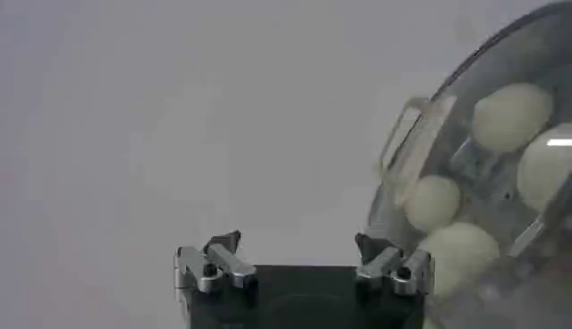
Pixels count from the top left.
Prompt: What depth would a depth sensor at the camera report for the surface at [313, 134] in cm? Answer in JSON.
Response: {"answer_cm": 60.1}

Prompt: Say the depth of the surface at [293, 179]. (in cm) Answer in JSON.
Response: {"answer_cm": 60.4}

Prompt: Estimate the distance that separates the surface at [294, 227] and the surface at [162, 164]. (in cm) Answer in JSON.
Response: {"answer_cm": 29.9}

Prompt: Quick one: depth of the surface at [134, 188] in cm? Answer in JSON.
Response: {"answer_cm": 59.8}

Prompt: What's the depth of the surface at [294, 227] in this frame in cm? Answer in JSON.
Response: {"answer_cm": 61.2}

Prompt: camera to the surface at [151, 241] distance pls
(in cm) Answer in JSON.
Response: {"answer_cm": 60.0}

